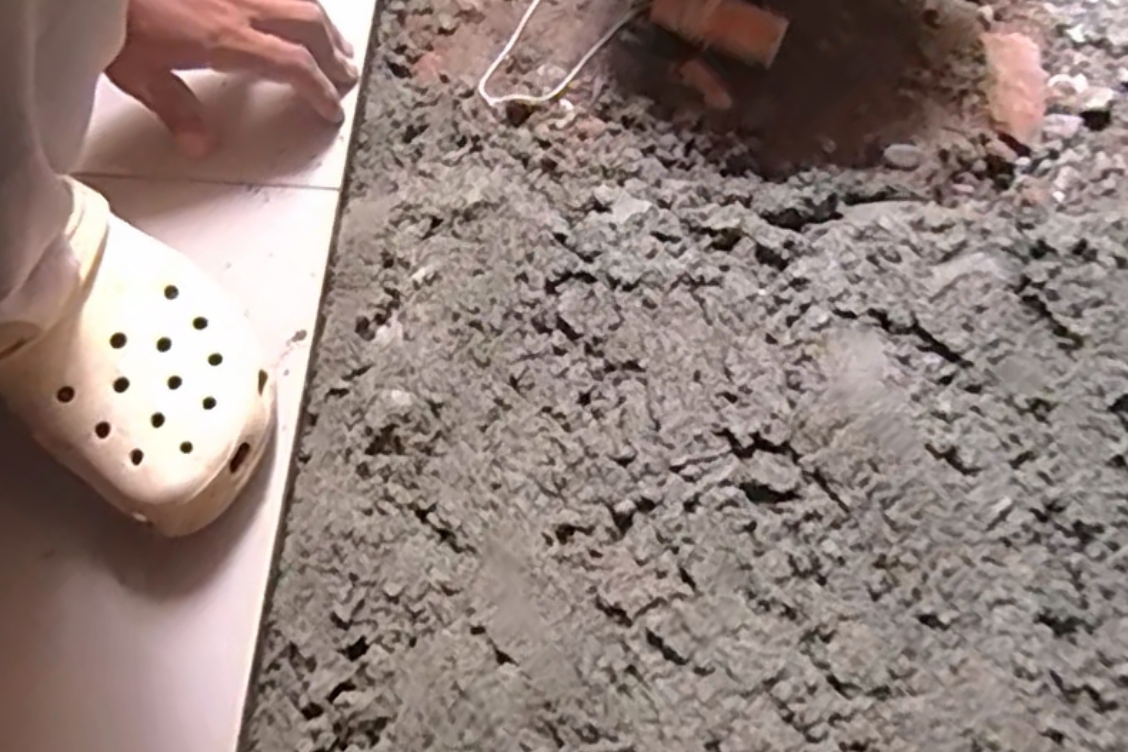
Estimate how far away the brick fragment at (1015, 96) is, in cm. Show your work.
Edge pixels: (1015, 30), (1024, 149)
Physical span ≈ 8.2 cm
Span in the image = √((1024 - 1015)² + (149 - 30)²) = 119 px
Focal length ≈ 880 px
Distance = focal length × physical span / span in the image = 880 × 8.2 / 119 = 60.6 cm
